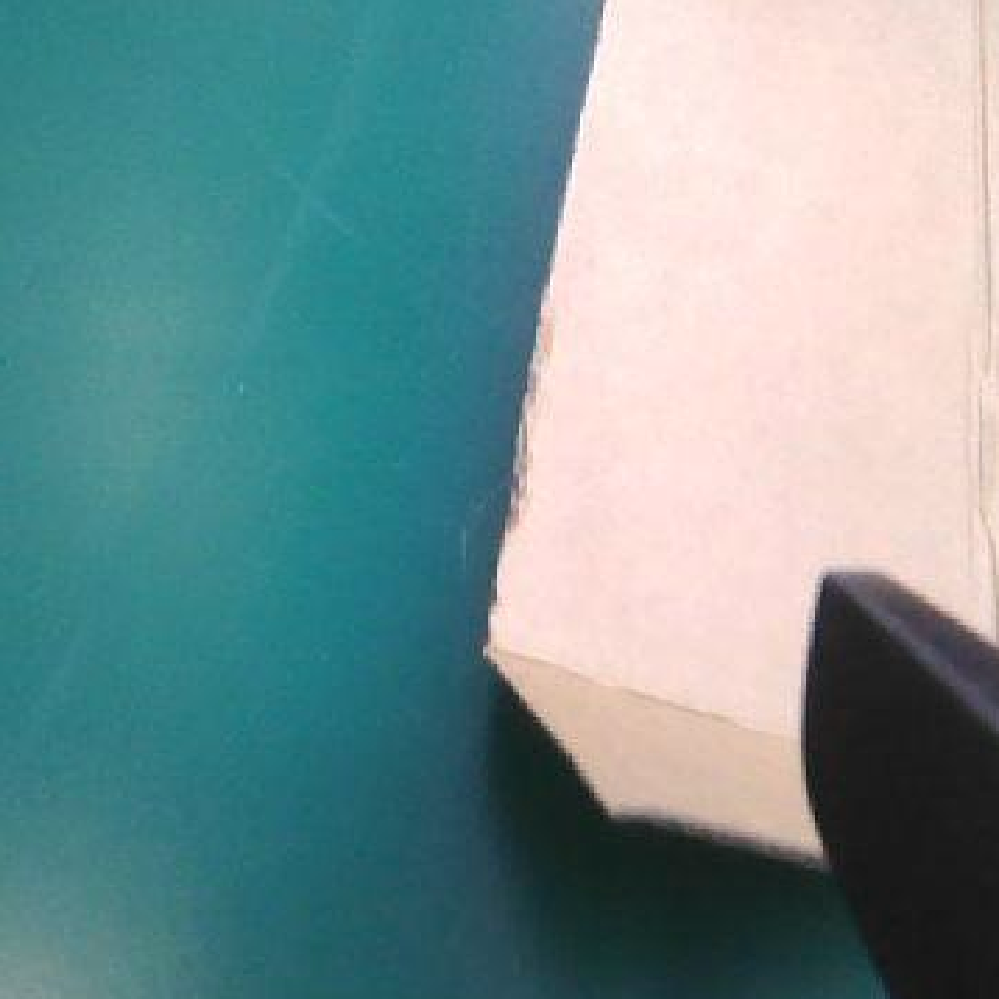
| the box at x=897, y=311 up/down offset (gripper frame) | down by 4 cm |
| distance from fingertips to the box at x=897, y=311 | 24 cm |
